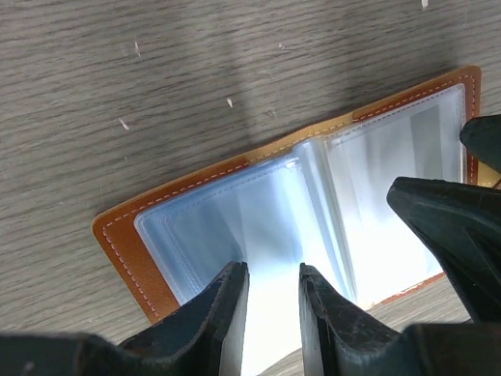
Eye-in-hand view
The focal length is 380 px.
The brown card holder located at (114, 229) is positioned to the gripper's left.
